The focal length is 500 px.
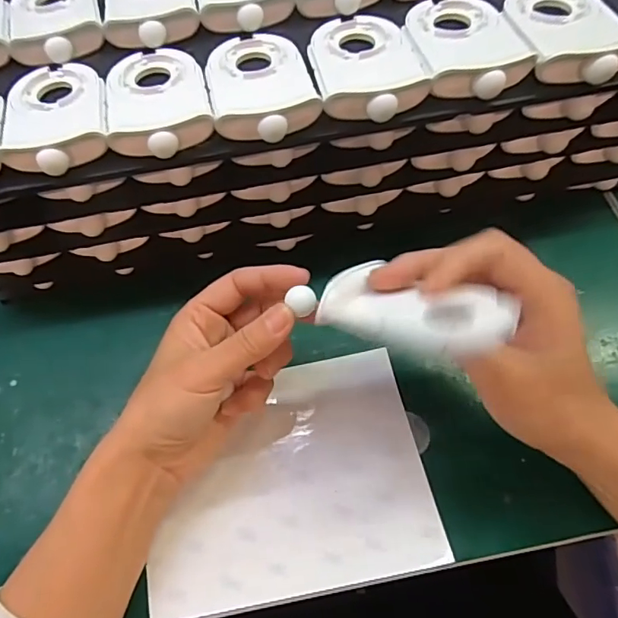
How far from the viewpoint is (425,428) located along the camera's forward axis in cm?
32.0

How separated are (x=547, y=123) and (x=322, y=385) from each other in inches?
8.31

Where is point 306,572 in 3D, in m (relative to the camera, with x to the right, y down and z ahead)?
(-0.002, 0.150, 0.277)

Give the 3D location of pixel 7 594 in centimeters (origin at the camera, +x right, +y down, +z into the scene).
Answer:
(-15.0, 14.2, 22.8)

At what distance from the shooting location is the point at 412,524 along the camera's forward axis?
0.29 meters

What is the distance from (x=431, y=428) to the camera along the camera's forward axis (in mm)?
325

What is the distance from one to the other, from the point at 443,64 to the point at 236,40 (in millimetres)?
126

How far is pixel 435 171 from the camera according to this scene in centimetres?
34.6

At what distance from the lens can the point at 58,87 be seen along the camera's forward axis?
0.30m

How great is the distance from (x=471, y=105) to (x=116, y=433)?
265 mm

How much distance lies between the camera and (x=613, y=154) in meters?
0.38

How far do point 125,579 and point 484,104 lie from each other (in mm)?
328

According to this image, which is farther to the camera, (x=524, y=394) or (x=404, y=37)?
(x=404, y=37)

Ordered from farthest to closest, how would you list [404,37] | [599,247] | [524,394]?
1. [599,247]
2. [404,37]
3. [524,394]

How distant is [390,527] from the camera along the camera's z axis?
291mm

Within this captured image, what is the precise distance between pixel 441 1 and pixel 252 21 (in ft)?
0.38

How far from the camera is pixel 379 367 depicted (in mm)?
337

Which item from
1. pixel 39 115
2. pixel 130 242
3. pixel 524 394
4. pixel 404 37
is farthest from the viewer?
pixel 130 242

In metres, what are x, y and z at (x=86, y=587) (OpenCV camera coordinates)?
(-0.111, 0.138, 0.232)

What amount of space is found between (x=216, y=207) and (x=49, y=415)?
0.18m

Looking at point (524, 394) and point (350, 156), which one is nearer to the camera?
point (524, 394)

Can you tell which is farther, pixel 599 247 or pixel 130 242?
pixel 599 247

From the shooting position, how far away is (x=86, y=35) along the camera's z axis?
0.32 meters
